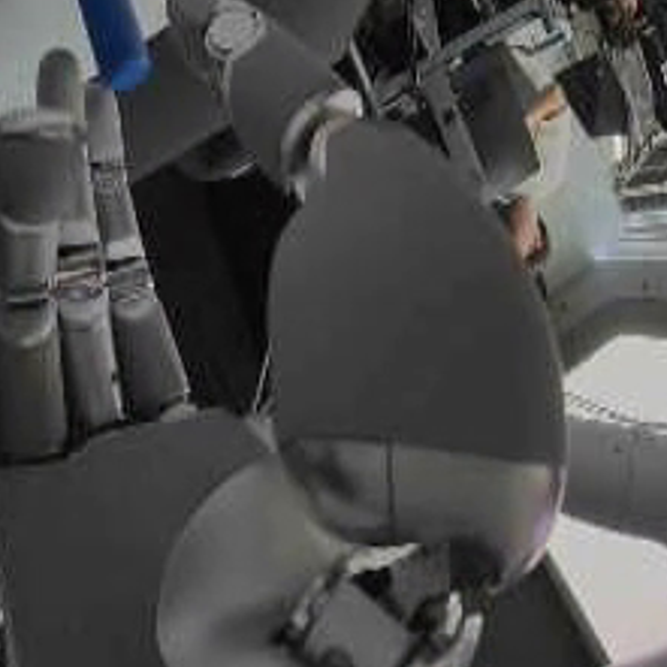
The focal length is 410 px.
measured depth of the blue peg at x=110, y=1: 0.08 meters.
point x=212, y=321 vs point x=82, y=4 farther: Point x=212, y=321.
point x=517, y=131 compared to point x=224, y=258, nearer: Point x=517, y=131.
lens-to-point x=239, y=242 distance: 2.99 meters.
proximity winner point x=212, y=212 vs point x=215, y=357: Point x=215, y=357.
